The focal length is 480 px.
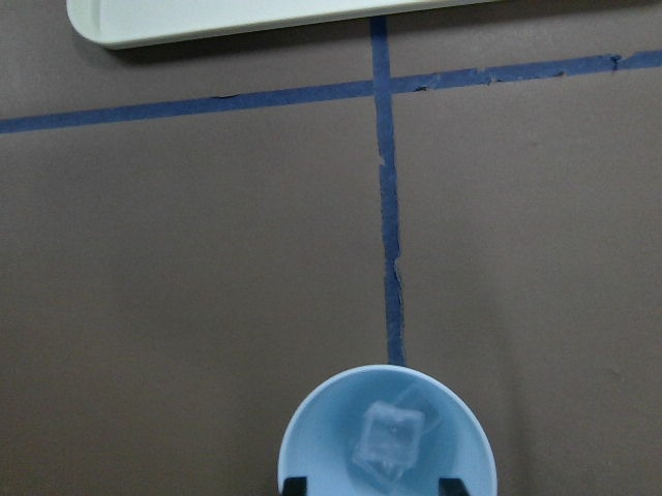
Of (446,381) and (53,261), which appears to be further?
(53,261)

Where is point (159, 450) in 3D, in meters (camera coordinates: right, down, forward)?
(-0.097, 0.114, 0.268)

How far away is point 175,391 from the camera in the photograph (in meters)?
0.271

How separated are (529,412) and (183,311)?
19.5cm

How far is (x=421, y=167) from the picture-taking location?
0.880ft

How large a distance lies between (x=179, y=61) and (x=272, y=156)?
0.291ft

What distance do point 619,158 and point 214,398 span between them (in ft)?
0.838

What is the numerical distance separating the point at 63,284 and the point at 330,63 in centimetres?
20.9

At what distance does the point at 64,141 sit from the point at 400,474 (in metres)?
0.281

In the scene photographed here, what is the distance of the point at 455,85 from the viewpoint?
271 mm

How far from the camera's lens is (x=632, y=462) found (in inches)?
9.20

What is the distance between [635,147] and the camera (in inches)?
9.97

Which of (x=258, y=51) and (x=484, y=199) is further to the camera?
(x=258, y=51)

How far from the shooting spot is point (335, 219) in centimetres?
27.1

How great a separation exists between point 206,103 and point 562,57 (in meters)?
0.207

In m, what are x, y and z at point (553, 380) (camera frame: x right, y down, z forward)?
(0.113, 0.069, 0.244)

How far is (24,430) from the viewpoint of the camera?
281 millimetres

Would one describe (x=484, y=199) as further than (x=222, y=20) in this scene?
No

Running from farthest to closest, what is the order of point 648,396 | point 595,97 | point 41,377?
point 41,377
point 595,97
point 648,396

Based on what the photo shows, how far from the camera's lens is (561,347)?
245 millimetres

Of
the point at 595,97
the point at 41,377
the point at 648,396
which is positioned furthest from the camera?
the point at 41,377

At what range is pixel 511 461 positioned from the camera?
0.242 meters

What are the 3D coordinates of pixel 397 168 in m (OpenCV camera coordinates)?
(0.037, -0.044, 0.270)
